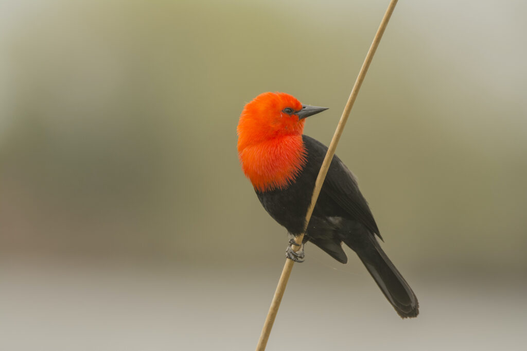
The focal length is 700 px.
Would the bird at (295, 183) go between two walls 10 cm apart?
Answer:
yes
Actual length of the bird at (295, 183), please.
Answer:
about 17.8 cm
